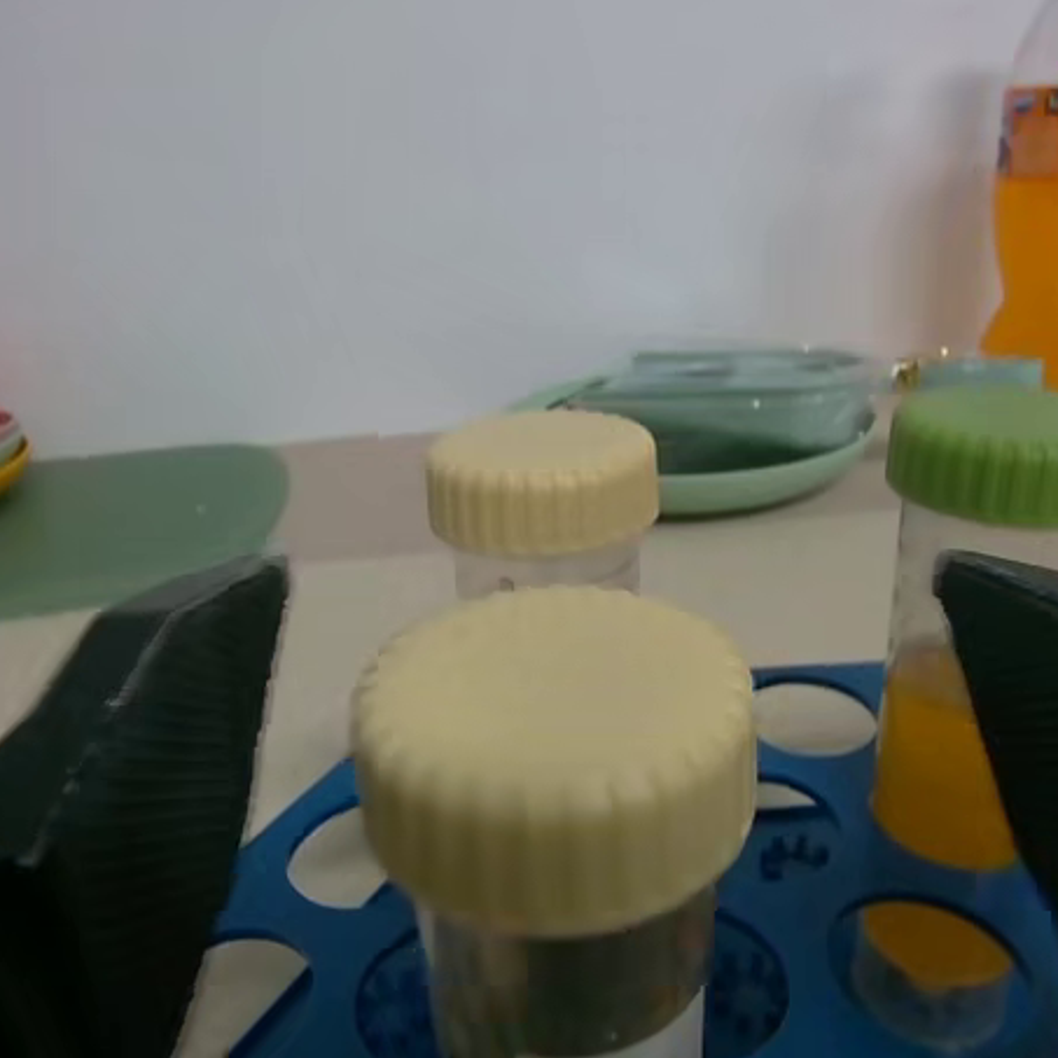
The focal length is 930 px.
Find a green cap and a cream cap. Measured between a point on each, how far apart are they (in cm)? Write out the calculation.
Green cap: at (986, 454), depth ≈ 12.2 cm
Cream cap: at (557, 739), depth ≈ 7.0 cm
Gap across the image ≈ 6.3 cm
Depth gap = 12.2 − 7.0 = 5.2 cm
Straight-line distance = √(gap across the image² + depth gap²) = √(6.3² + 5.2²) = 8.2 cm
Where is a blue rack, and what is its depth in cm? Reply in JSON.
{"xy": [816, 862], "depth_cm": 15.4}
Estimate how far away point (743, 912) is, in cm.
14.4
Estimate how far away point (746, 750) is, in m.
0.075
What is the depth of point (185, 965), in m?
0.076
